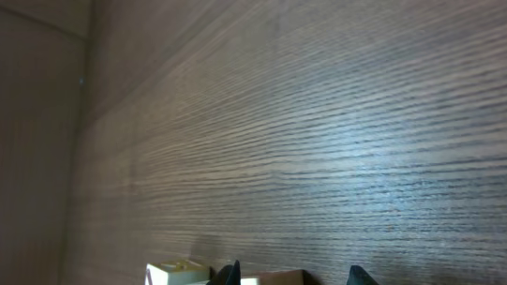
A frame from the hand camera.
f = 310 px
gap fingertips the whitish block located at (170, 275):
112mm
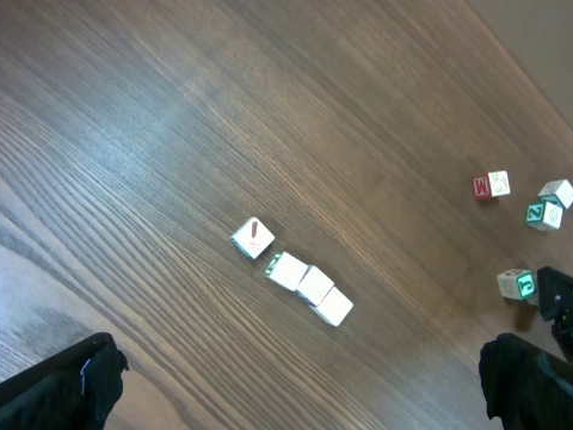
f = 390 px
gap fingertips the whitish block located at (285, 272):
296mm
